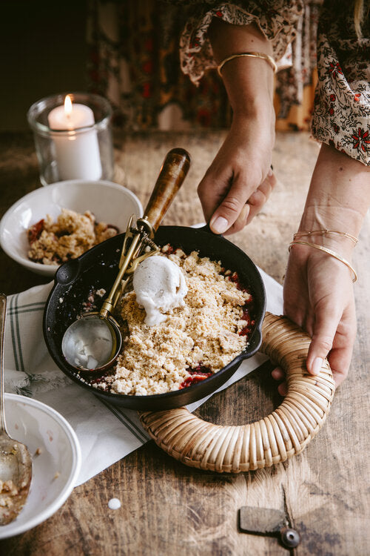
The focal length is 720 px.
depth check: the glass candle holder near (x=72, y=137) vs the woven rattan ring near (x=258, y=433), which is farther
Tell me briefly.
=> I'd go with the glass candle holder.
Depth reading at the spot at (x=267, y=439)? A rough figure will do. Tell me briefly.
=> 64 centimetres.
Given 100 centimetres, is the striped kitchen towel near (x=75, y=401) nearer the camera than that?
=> Yes.
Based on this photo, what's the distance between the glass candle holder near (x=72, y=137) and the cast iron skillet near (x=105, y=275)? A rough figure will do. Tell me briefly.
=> Just about 24 centimetres.
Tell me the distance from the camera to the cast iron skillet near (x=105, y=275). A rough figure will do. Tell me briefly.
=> About 75 centimetres from the camera.
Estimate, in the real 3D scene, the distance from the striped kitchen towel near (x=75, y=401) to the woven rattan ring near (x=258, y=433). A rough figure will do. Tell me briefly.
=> Roughly 18 centimetres in a straight line.
